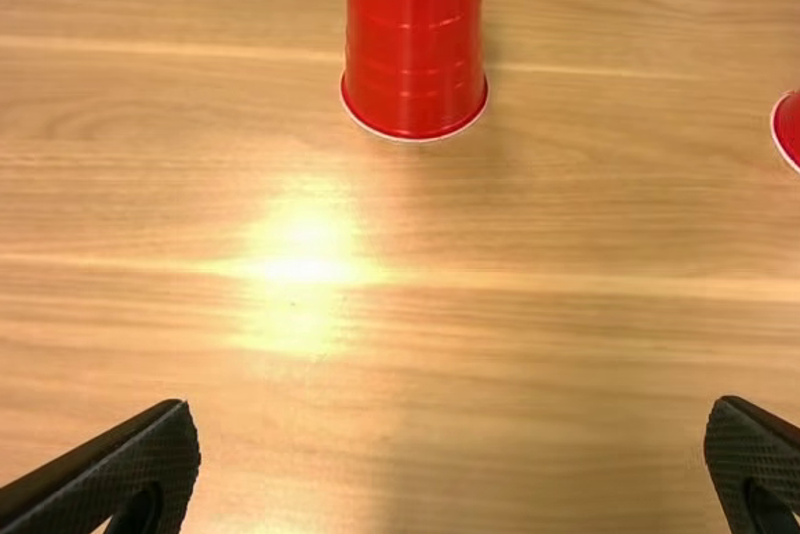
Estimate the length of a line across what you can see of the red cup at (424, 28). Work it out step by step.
Physical span ~ 7.2 cm
Edge pixels: (348, 28), (480, 28)
Apparent span = 480 - 348 = 132 px
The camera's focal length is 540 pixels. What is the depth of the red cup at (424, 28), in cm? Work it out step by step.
Distance = focal length * physical span / apparent span = 540 * 7.2 / 132 = 29.5 cm
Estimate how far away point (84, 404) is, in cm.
23.9
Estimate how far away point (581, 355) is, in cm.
26.4
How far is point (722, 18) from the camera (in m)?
0.411
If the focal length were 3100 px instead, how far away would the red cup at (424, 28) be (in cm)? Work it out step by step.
Distance = focal length * physical span / apparent span = 3100 * 7.2 / 132 = 169.1 cm
